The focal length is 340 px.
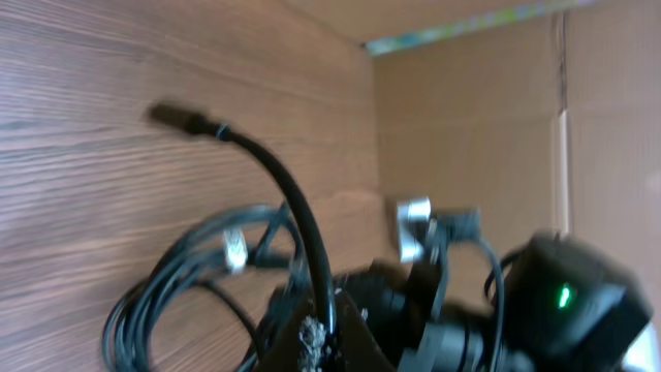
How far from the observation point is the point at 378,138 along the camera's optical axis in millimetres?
954

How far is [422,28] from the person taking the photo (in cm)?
81.5

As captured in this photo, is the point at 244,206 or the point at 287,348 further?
the point at 244,206

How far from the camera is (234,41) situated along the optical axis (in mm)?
528

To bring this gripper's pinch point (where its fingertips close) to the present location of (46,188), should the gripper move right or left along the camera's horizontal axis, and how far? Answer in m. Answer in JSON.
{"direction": "left", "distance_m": 0.276}

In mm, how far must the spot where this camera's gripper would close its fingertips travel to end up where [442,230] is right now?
145

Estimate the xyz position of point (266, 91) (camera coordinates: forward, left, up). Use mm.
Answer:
(586, 113, 167)

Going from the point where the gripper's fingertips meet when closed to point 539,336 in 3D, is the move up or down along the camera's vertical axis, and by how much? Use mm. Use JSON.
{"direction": "down", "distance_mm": 59}

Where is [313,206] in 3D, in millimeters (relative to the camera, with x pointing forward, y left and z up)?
(693, 37, -40)

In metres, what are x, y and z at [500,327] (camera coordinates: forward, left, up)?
(0.220, -0.112, -0.093)

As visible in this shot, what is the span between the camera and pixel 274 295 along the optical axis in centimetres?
23.6

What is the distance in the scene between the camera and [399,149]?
92.5 centimetres

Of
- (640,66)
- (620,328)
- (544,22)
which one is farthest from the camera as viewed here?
(544,22)

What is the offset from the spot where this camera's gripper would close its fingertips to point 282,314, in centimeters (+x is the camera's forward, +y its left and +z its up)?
(13.3, 3.2, -5.3)

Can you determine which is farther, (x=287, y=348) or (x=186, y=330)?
(x=186, y=330)

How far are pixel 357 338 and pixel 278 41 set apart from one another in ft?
2.070

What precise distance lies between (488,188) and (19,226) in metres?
0.837

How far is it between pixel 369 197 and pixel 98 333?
663 mm

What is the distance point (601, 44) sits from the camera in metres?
0.675

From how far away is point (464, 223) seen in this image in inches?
8.85

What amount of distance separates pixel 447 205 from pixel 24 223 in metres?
0.808

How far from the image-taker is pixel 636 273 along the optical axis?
2.230ft

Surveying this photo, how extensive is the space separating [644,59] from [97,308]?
98.0 cm

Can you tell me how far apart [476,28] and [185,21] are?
659 mm

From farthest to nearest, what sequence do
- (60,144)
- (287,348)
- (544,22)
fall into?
(544,22) > (60,144) > (287,348)

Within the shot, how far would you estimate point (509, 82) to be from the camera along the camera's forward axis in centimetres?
76.8

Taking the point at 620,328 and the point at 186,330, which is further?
the point at 186,330
